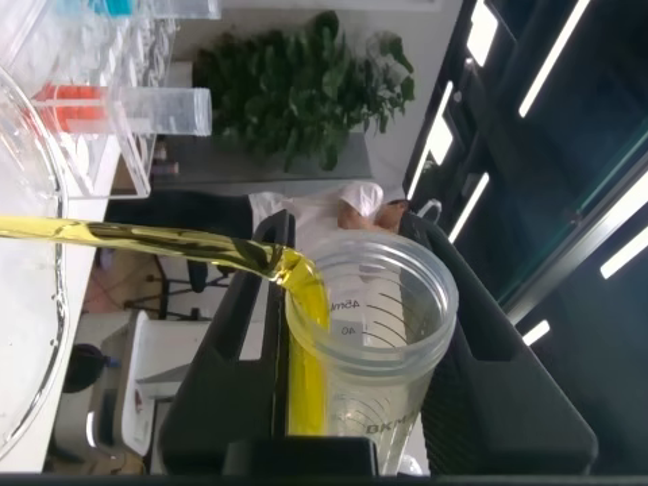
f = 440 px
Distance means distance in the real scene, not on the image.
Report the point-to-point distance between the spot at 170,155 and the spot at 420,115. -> roughly 2.2 m
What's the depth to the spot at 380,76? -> roughly 3.1 m
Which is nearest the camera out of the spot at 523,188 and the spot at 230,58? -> the spot at 230,58
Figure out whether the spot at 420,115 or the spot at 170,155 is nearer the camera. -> the spot at 170,155
